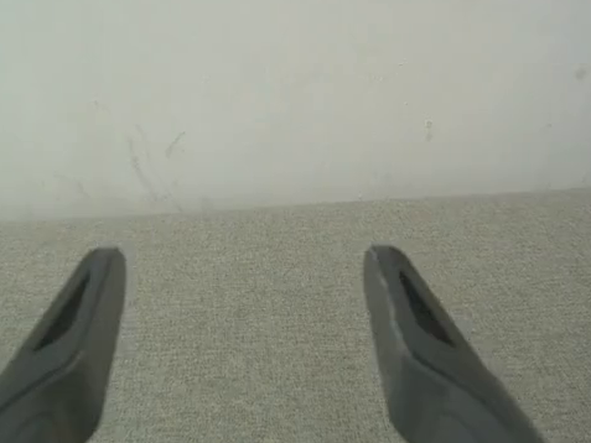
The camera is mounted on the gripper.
Do you think the point at [478, 42] or the point at [279, 277] is closer to the camera?
Answer:
the point at [279, 277]
In the actual world, the point at [243, 348] is how far from the point at [223, 232] in inches?
Answer:
about 4.0 inches
So how far is the point at [478, 42] from the point at [76, 131] in inches?
Answer:
about 13.8 inches
So how far away from us is the point at [309, 286] in this picture in inches?
Answer:
about 12.8 inches
dist the point at [425, 19] to the point at [279, 277] in inches?
Answer:
about 10.6 inches
Camera distance of the point at [243, 348] in inches?
Answer:
about 11.5 inches
What depth does the camera see the point at [223, 232] at in inches?
Answer:
about 14.9 inches
Tell me how far into the scene the point at [76, 131] sits, measured from the camera. Measure in inches.
Answer:
about 20.4 inches
